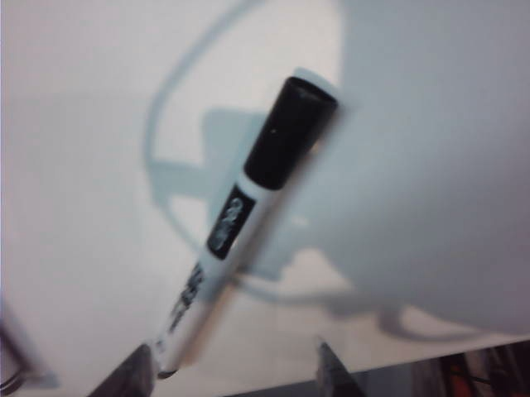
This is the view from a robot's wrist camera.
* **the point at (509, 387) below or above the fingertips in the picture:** below
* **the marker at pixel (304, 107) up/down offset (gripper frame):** up 4.9 cm
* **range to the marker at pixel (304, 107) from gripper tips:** 6.4 cm
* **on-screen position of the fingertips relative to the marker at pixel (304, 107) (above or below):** below
